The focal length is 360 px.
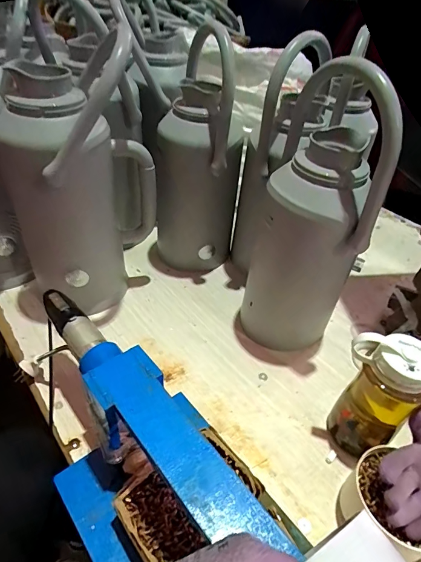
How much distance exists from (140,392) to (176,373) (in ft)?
0.719

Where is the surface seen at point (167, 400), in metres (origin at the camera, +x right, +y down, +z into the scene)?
(-0.046, 0.130, 0.393)

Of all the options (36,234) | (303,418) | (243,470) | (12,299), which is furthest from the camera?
(12,299)

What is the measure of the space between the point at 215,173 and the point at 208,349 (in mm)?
300

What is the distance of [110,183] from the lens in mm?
584

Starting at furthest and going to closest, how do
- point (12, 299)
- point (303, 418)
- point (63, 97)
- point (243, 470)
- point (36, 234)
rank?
1. point (12, 299)
2. point (36, 234)
3. point (303, 418)
4. point (63, 97)
5. point (243, 470)

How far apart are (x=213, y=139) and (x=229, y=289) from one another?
0.297 meters

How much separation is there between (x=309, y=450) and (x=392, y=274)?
478mm

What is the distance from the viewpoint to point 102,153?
1.701ft

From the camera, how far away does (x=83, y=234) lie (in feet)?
2.029

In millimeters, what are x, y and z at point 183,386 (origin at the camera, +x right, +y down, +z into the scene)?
(-43, 169, 576)

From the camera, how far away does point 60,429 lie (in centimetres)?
51.2

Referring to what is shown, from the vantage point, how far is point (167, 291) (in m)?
0.722

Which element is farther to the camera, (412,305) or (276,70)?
(412,305)

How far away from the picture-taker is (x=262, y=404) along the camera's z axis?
1.847 ft

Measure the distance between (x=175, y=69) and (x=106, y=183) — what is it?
0.308 metres

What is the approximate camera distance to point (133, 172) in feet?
1.912

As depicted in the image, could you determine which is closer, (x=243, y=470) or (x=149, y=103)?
(x=243, y=470)

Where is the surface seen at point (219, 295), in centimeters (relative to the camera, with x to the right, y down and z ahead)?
(1.9, 2.9, 73.4)

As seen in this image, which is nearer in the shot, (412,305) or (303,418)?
(303,418)

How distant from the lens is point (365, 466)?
1.451 feet

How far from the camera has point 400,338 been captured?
0.436 m

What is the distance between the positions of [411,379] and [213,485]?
246 millimetres
